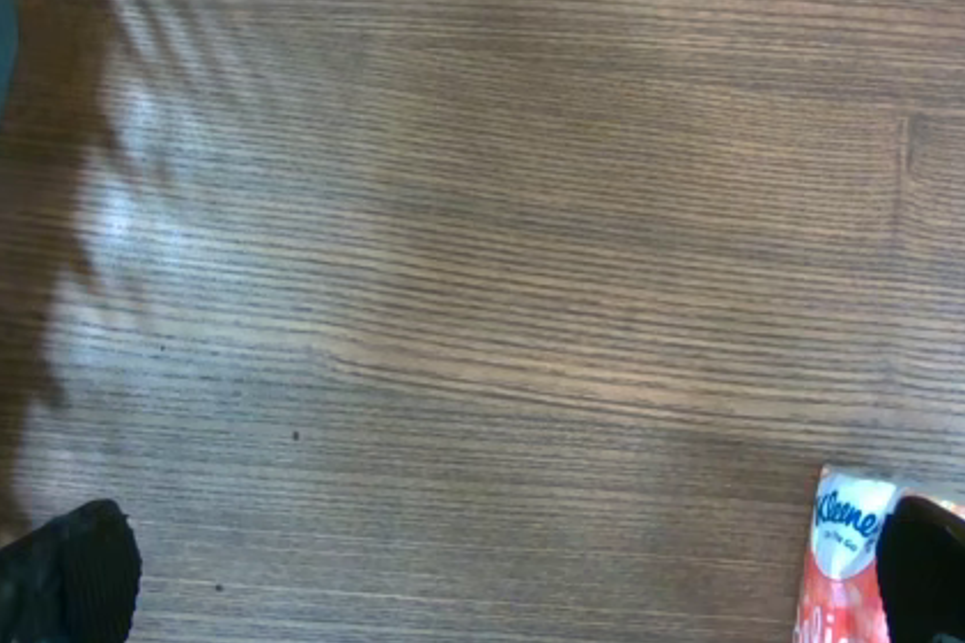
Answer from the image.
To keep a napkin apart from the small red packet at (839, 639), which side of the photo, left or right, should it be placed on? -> left
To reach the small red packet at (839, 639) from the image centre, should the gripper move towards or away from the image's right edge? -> towards
